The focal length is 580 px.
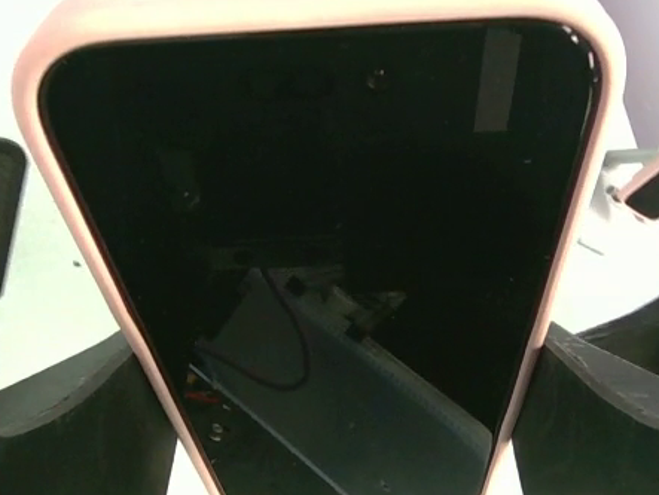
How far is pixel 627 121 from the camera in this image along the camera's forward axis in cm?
71.8

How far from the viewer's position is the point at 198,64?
7.6 cm

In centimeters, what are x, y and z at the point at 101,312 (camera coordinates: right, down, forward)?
(-12.2, 3.5, 31.8)

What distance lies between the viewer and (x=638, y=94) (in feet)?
2.510

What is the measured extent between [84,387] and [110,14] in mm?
57

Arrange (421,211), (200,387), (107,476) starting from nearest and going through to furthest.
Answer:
(107,476) → (421,211) → (200,387)

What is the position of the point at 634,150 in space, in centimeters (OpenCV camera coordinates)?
(35.3, -11.2, 65.3)

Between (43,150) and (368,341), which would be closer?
(43,150)

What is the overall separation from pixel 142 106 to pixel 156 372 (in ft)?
0.188

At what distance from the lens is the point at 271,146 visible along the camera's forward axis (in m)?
0.085

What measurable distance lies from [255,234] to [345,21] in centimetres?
3.9

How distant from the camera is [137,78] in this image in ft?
0.251

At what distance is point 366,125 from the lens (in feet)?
0.271

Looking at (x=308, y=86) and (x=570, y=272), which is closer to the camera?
(x=308, y=86)

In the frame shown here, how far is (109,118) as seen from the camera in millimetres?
80

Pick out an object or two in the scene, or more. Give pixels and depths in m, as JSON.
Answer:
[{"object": "phone", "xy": [317, 240], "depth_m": 0.098}]

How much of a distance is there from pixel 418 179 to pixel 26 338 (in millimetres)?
269

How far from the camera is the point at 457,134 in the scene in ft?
0.273
